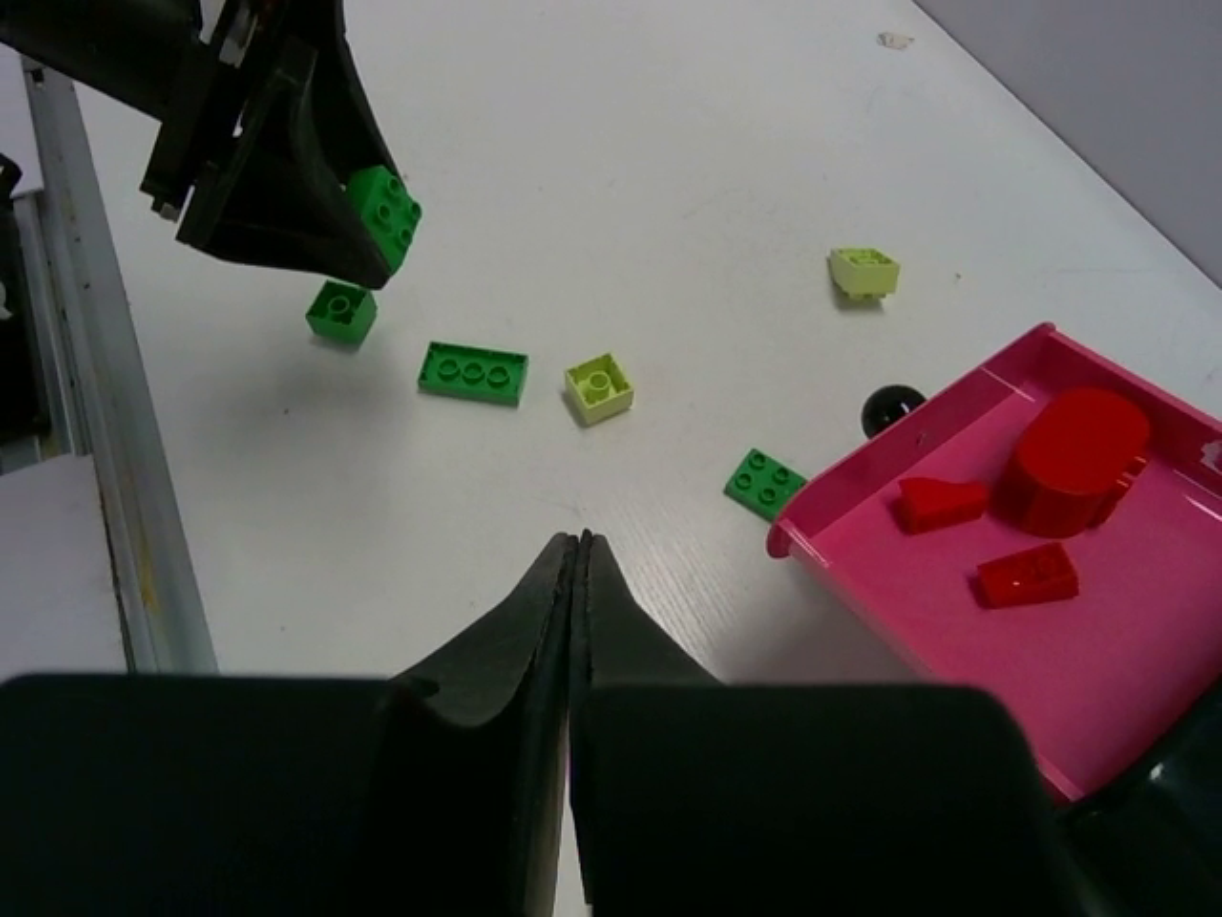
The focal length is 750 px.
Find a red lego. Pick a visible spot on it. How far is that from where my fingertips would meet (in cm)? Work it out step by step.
Where the fingertips would meet: at (579, 552), depth: about 14.9 cm
Red lego: at (1028, 577), depth: about 29.1 cm
Forward = object depth - fingertip depth = 29.1 - 14.9 = 14.2 cm
Right of the fingertips: about 17.0 cm
Down from the fingertips: about 2.6 cm
Straight-line distance = sqrt(forward^2 + right^2 + down^2) = sqrt(14.2^2 + 17.0^2 + 2.6^2) = 22.3 cm
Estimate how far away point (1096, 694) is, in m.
0.270
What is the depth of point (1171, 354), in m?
0.501
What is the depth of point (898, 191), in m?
0.565
